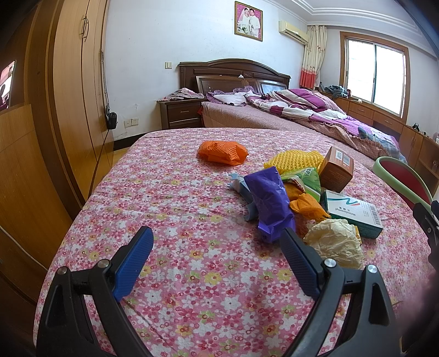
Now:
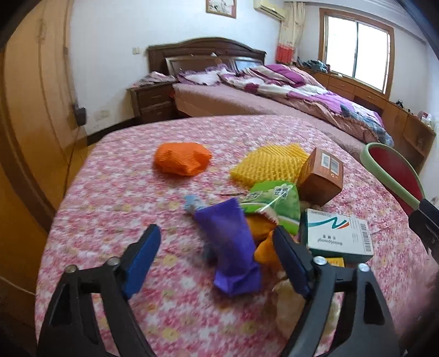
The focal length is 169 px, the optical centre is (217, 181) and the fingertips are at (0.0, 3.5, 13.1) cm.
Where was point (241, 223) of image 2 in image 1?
[279, 183]
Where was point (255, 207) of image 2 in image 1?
[287, 177]
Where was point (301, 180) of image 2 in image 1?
[320, 171]
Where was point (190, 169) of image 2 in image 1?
[232, 158]
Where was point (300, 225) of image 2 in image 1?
[320, 200]
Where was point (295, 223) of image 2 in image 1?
[317, 194]
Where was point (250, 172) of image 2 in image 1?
[280, 164]
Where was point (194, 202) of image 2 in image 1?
[238, 177]
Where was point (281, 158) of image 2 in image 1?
[305, 157]
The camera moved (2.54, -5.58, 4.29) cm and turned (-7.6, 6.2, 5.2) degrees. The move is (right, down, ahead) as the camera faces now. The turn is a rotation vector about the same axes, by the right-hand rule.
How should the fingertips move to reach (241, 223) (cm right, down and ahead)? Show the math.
Same point in image 1: (279, 183)
Lens distortion: small
With the camera's turn undone = (279, 183) rotated by (7.6, -6.2, -5.2) degrees = (258, 156)
Parallax in y = 156 - 223 = -67 px
Pixels from centre = 156 - 181 = -25 px
Depth = (focal length · move down - pixels from centre · move ahead) / parallax = (169 · (-5.58) - (-25) · 4.29) / (-67) = (-943.02 - (-107.25)) / (-67) = -835.77 / (-67) = 12.5 cm
Right of the camera = (x - centre x) · depth / focal length = (241 - 217) · 12.5 / 169 = 1.8 cm
Down from the camera = (y - centre y) · depth / focal length = (223 - 181) · 12.5 / 169 = 3.1 cm
From the fingertips = (right, down, depth) - fingertips = (1.8, 3.1, 12.5) - (0.0, 3.5, 13.1) = (1.8, -0.4, -0.6) cm
Between the fingers? yes
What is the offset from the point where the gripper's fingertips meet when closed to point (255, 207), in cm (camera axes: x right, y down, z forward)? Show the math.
Same point in image 1: (287, 177)
Lens distortion: small
With the camera's turn undone = (287, 177) rotated by (7.6, -6.2, -5.2) degrees = (266, 150)
Parallax in y = 150 - 207 = -57 px
Pixels from centre = 150 - 181 = -31 px
Depth = (focal length · move down - pixels from centre · move ahead) / parallax = (169 · (-5.58) - (-31) · 4.29) / (-57) = (-943.02 - (-132.99)) / (-57) = -810.03 / (-57) = 14.2 cm
Right of the camera = (x - centre x) · depth / focal length = (255 - 217) · 14.2 / 169 = 3.2 cm
Down from the camera = (y - centre y) · depth / focal length = (207 - 181) · 14.2 / 169 = 2.2 cm
From the fingertips = (right, down, depth) - fingertips = (3.2, 2.2, 14.2) - (0.0, 3.5, 13.1) = (3.2, -1.3, 1.1) cm
Between the fingers? maybe
